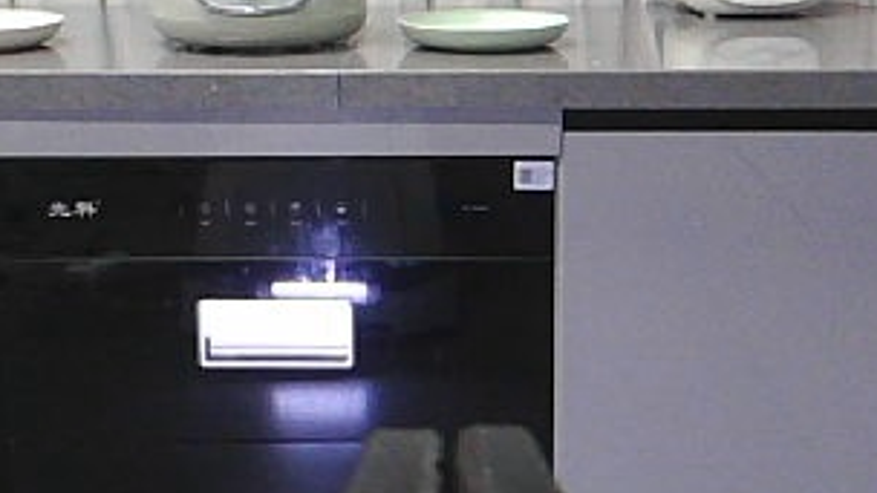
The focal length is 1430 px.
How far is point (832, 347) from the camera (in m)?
1.521
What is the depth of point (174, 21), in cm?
156.4
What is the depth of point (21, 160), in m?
1.481
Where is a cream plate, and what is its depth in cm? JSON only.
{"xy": [468, 27], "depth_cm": 162.5}
